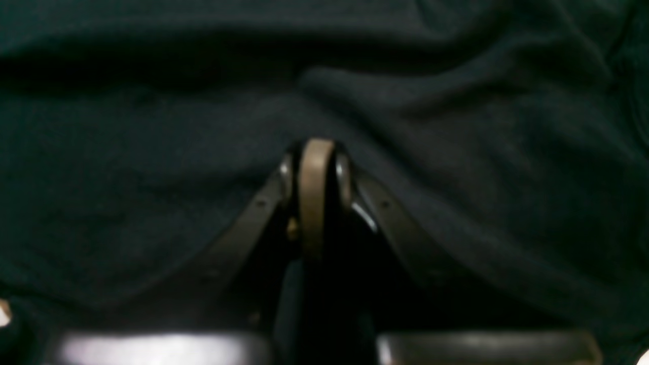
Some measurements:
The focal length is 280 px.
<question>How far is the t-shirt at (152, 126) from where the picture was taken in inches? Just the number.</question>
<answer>6.0</answer>
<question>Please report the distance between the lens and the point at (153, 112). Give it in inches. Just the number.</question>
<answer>6.1</answer>
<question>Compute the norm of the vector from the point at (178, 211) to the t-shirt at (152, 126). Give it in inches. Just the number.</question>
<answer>2.0</answer>
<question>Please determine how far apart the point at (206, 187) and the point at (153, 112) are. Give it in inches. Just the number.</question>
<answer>2.3</answer>
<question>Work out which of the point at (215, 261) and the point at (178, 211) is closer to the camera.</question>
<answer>point at (215, 261)</answer>
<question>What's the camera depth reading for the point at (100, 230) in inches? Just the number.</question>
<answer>5.5</answer>
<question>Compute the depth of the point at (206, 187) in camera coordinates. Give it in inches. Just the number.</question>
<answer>5.6</answer>
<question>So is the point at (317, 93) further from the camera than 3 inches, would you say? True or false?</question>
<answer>True.</answer>
